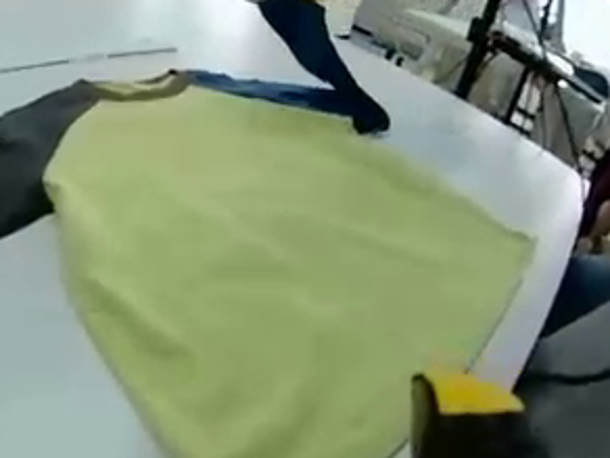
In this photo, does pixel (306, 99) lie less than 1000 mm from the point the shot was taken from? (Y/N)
Y

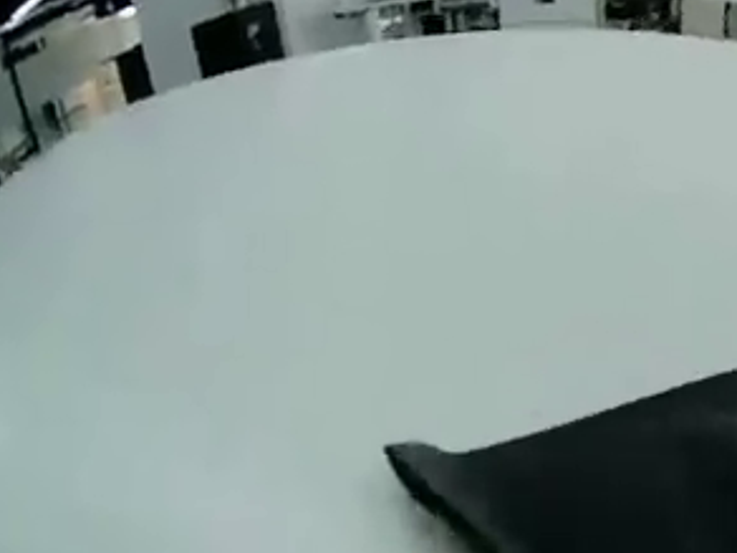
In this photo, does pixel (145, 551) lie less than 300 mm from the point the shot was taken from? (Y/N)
Y

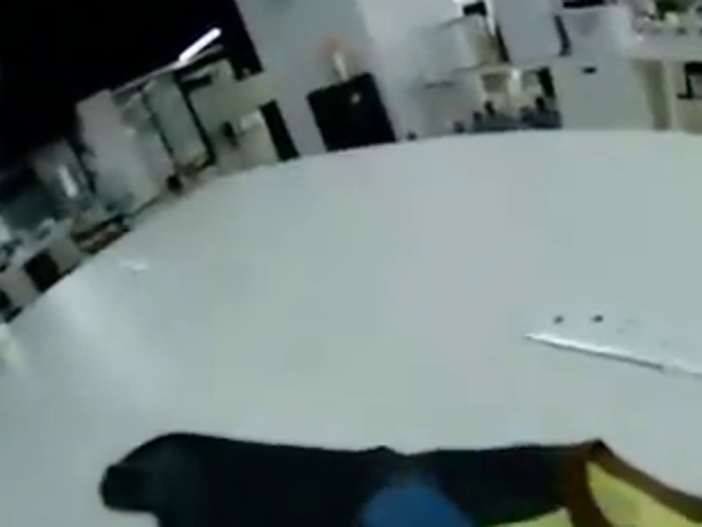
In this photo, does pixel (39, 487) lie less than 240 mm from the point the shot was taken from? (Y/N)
N

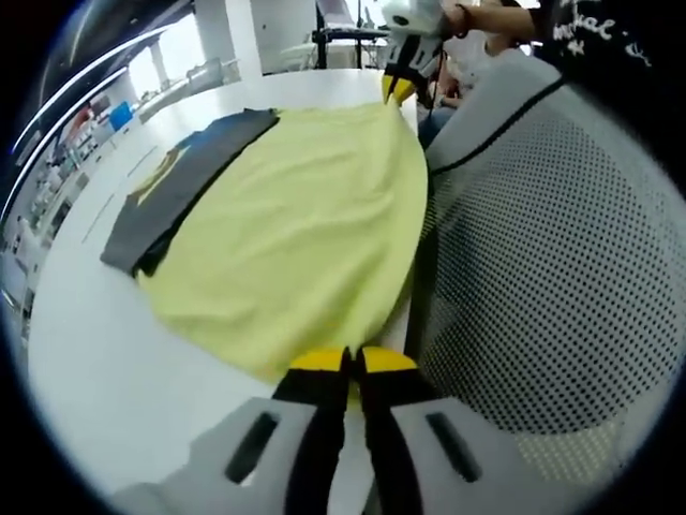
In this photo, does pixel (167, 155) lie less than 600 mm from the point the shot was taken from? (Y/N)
Y

